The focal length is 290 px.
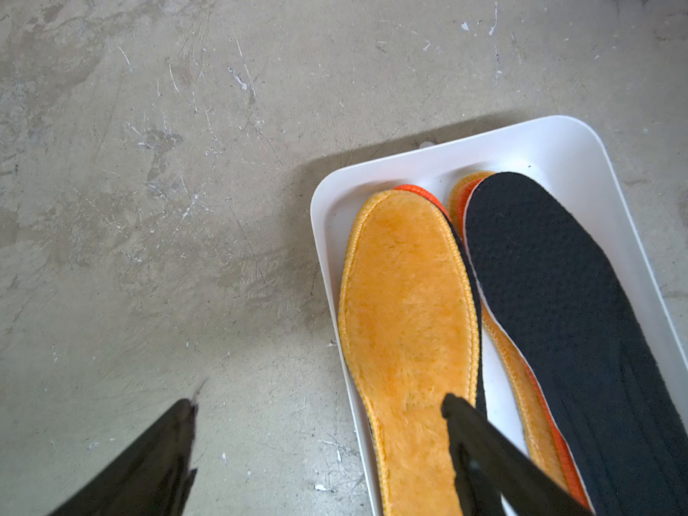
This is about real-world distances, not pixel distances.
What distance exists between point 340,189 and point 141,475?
0.168m

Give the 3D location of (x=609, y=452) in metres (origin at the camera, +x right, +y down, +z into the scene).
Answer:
(0.150, 0.104, 0.177)

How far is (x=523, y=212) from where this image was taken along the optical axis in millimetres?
195

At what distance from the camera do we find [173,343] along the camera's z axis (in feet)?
0.675

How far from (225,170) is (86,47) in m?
0.175

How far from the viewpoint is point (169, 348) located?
0.205 m

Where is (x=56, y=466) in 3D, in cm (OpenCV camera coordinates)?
(-20.2, 13.7, 19.2)

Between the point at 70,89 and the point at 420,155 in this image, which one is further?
the point at 70,89

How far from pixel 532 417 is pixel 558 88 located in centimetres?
23.2

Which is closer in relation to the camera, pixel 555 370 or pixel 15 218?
pixel 555 370

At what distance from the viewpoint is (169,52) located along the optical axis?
0.787ft

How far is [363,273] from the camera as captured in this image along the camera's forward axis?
0.178 meters

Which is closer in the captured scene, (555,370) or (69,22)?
(555,370)

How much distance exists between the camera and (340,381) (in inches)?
8.11

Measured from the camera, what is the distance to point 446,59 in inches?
9.55

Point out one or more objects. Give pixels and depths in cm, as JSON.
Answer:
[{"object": "orange insole", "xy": [405, 313], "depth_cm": 17.6}, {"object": "black insole", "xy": [562, 313], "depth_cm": 18.7}]

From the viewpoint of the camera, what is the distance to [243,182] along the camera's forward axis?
224 millimetres

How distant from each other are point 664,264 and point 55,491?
17.98 inches
